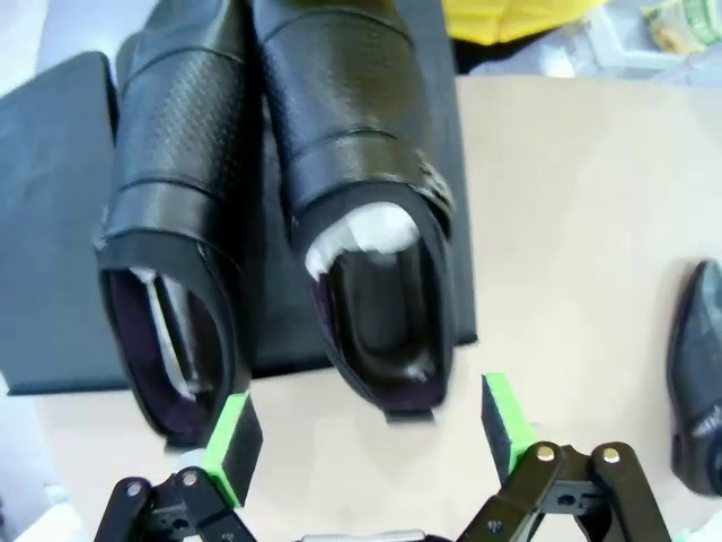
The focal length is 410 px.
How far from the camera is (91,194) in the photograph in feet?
0.767

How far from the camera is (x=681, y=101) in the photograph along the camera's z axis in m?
0.326

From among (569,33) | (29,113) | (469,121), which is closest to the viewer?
(29,113)

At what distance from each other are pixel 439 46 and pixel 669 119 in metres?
0.306

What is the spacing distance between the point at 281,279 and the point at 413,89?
0.146 m

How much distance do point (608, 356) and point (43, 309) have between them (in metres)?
0.509

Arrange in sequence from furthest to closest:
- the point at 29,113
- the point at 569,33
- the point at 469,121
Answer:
the point at 569,33 > the point at 469,121 > the point at 29,113

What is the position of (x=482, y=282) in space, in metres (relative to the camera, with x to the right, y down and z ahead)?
(0.100, 0.004, 0.339)

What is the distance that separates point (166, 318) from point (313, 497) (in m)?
0.234

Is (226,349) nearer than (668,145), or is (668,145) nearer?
(226,349)

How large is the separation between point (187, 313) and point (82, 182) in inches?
4.90

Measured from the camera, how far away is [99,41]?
1158 millimetres

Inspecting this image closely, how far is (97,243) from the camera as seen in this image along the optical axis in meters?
0.163

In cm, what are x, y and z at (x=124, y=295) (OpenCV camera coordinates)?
(-13.3, 1.0, 20.1)

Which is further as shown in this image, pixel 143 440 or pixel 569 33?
pixel 569 33

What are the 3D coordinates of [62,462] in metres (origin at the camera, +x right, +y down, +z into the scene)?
(-0.352, 0.215, 0.349)

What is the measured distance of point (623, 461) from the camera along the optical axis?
0.267 ft

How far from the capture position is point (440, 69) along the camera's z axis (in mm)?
221

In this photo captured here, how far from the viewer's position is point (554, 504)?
0.086 meters

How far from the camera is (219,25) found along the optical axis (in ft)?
0.576

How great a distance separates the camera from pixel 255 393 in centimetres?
34.5

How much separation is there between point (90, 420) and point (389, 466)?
31.3 centimetres

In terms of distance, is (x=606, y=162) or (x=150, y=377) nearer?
(x=150, y=377)
